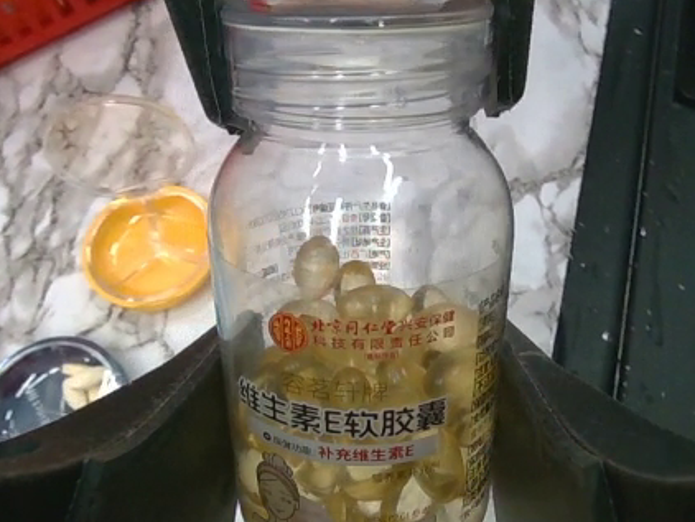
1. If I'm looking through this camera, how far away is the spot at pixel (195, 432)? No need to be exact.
about 10 cm
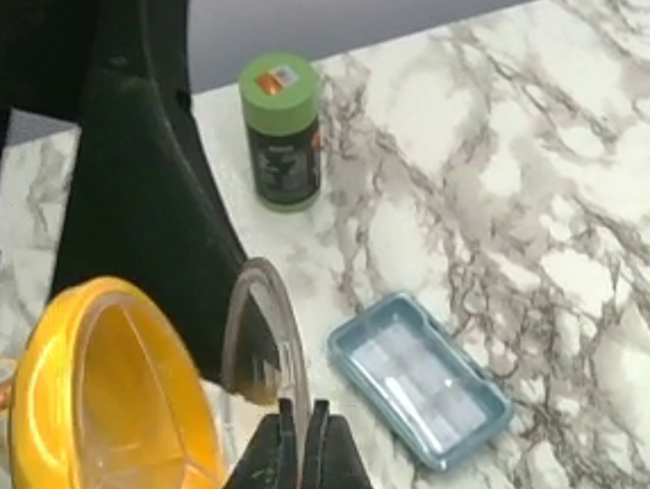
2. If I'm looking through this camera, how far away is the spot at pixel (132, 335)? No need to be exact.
about 18 cm
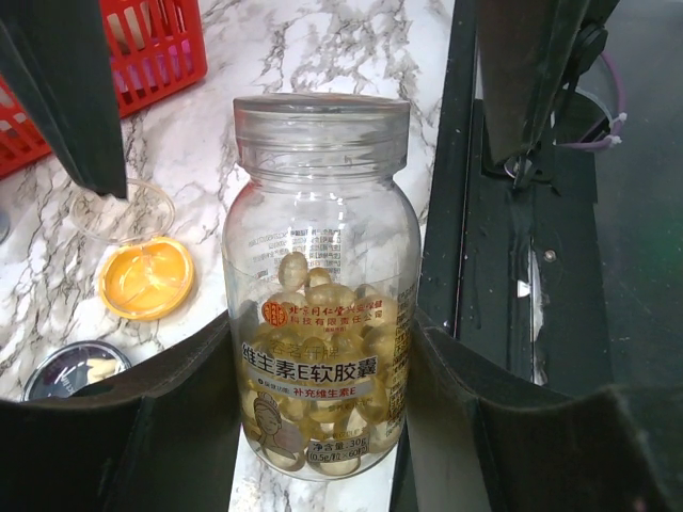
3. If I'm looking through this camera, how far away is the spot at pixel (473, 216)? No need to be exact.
about 40 cm
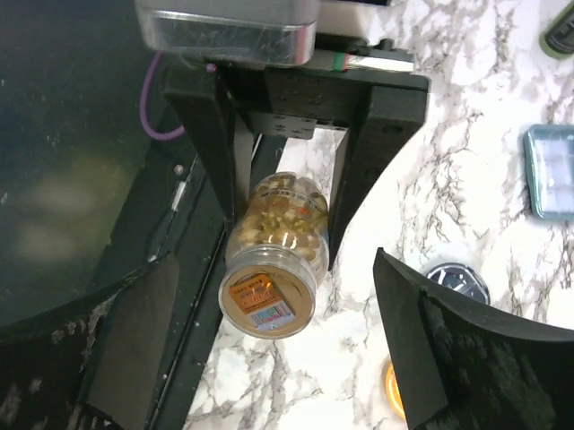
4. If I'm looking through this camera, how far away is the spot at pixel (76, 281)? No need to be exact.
about 40 cm
